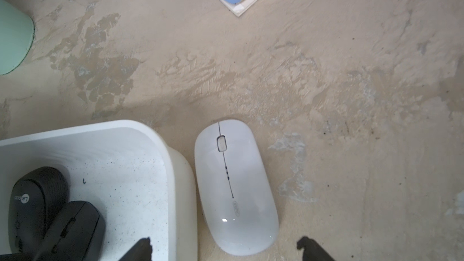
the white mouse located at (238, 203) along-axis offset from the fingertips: 0.05 m
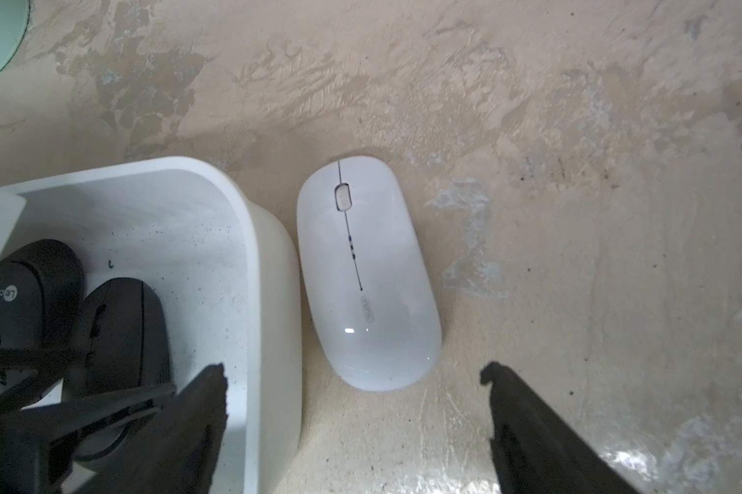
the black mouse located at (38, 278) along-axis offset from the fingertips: 0.10 m
